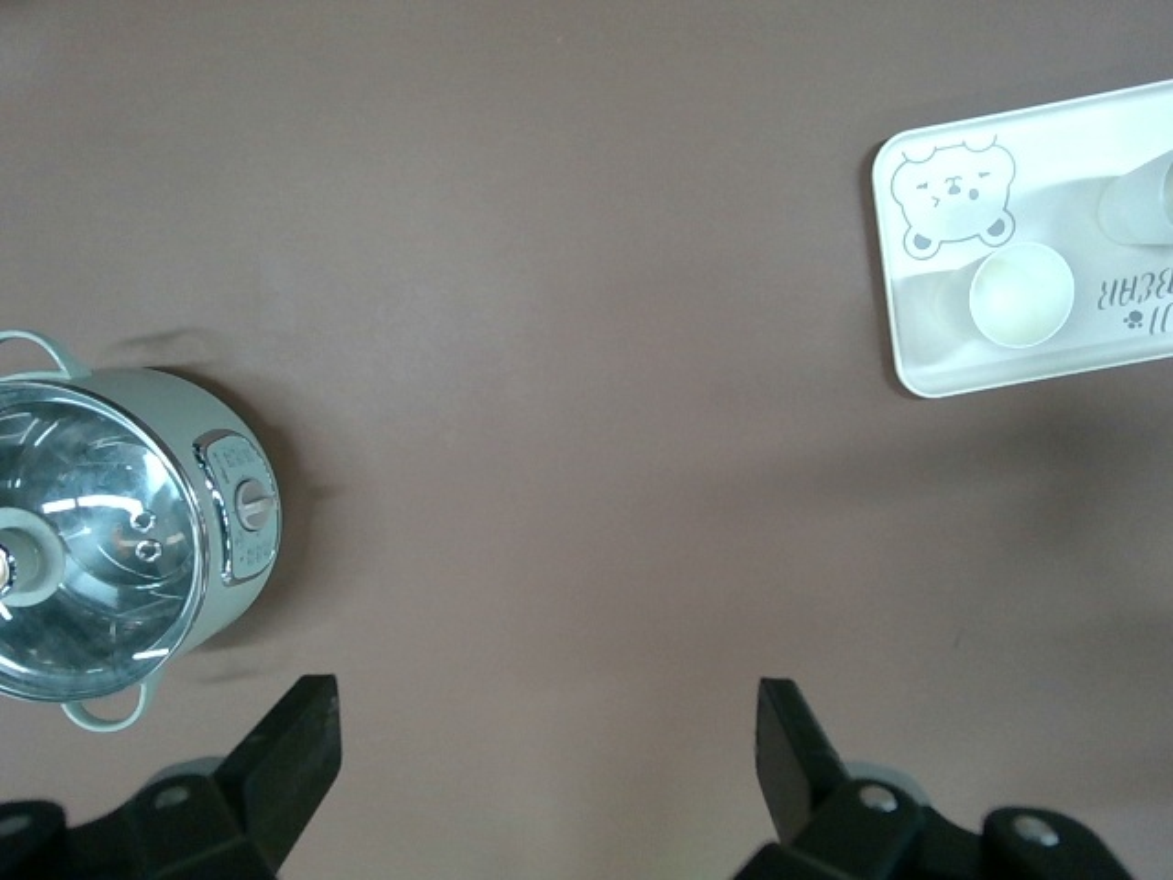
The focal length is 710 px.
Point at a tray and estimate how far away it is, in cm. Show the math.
Position in the image: (1027, 373)
Opposite edges: (1013, 111), (1060, 376)
Apparent span = sqrt((1060 - 1013)**2 + (376 - 111)**2) = 269 px
Physical span ~ 22.4 cm
Distance = focal length * physical span / apparent span = 710 * 22.4 / 269 = 59.1 cm
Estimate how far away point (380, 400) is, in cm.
62.8
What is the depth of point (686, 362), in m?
0.616
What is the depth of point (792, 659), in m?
0.651
